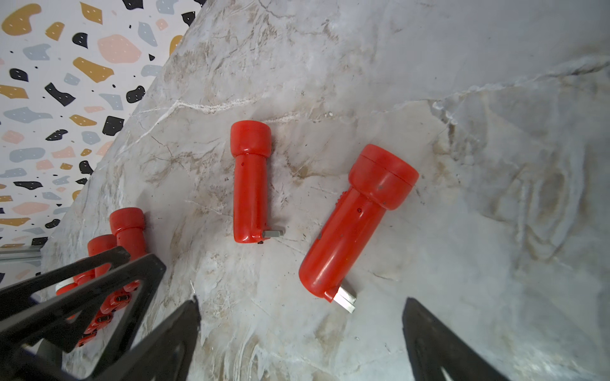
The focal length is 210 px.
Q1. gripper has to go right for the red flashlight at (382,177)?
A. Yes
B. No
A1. A.

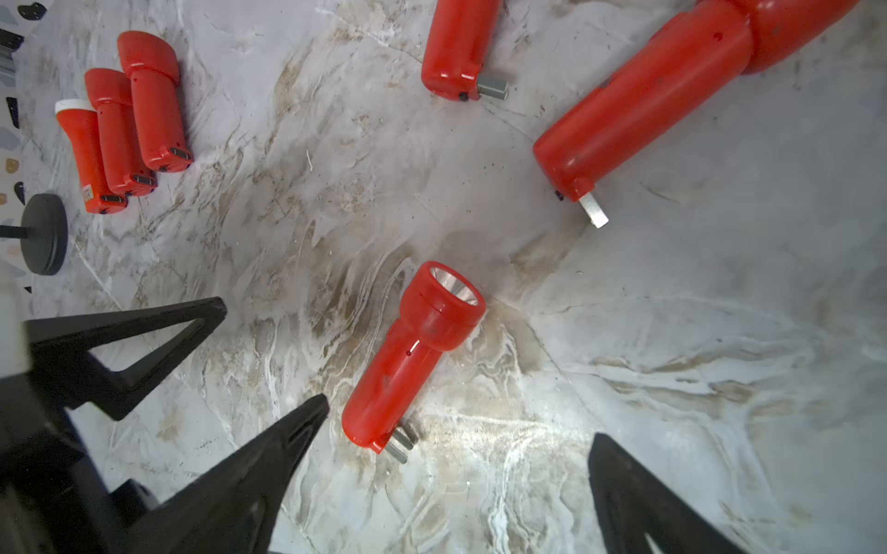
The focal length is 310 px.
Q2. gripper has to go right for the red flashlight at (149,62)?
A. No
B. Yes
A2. A.

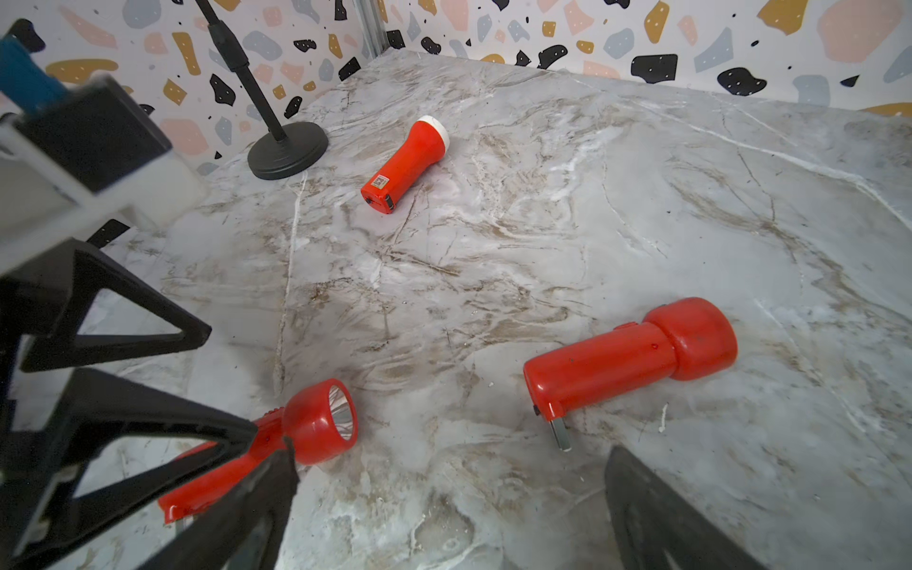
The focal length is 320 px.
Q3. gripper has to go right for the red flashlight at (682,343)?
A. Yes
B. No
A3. A.

